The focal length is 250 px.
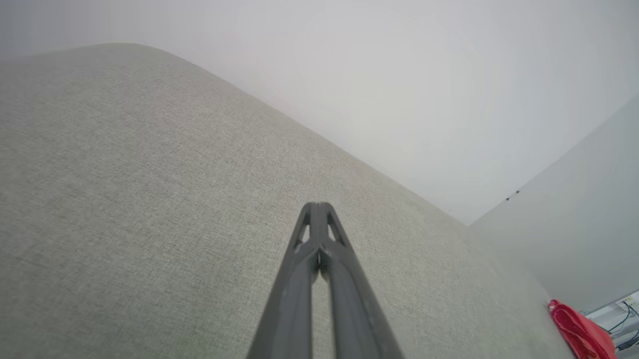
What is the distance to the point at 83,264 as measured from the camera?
14.8 centimetres

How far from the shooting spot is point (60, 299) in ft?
0.433

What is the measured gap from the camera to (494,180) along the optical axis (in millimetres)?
743

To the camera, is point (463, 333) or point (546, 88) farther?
point (546, 88)

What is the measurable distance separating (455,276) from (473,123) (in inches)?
17.84

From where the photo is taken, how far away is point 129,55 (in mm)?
359

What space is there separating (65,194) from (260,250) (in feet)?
0.495

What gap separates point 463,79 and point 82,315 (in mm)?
721

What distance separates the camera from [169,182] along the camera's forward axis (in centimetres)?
22.0

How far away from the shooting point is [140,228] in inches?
7.07

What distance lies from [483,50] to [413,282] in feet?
1.769

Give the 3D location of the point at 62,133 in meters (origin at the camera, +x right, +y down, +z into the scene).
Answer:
(-0.224, -0.030, 0.203)

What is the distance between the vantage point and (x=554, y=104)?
60.0 centimetres

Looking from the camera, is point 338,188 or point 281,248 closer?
point 281,248

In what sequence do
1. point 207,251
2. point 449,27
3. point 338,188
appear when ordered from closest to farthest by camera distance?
point 207,251
point 338,188
point 449,27

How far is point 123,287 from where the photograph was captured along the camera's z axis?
0.151 meters

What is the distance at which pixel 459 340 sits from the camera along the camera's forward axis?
26.3cm

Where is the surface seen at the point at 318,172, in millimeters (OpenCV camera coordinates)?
(0, 4, 362)

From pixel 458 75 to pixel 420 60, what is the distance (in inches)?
3.99

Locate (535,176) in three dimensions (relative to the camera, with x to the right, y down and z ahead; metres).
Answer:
(0.668, 0.025, 0.729)

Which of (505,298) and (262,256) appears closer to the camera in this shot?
(262,256)

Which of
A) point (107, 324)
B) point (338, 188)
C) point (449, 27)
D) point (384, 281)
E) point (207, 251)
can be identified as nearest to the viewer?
point (107, 324)

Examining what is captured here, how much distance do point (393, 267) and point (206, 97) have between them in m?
0.354
